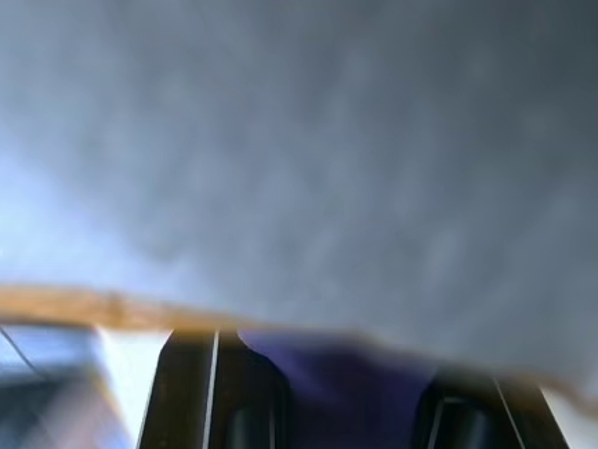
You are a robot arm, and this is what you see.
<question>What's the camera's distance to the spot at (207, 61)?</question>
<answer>About 0.080 meters from the camera.</answer>
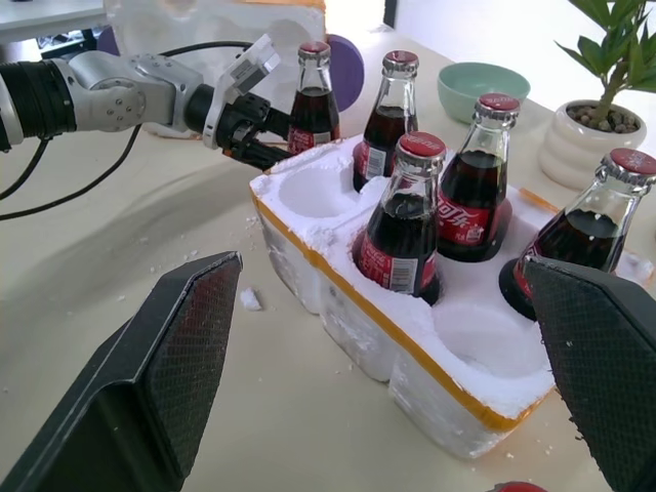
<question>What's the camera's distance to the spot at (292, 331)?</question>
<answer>About 0.356 meters from the camera.</answer>
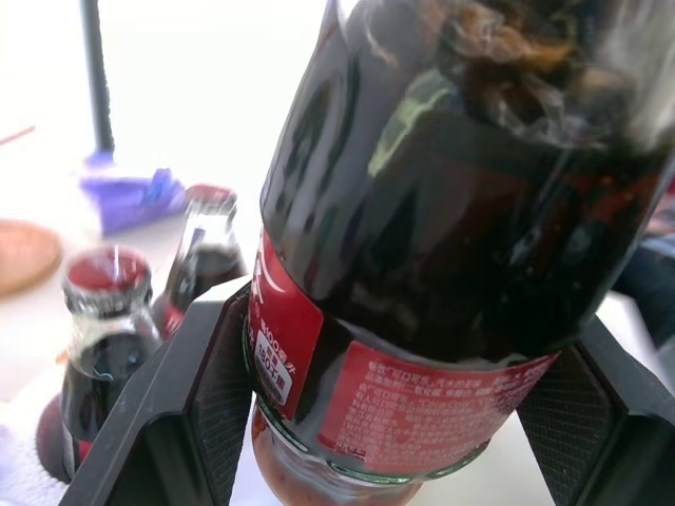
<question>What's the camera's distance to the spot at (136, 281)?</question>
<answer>About 0.173 meters from the camera.</answer>
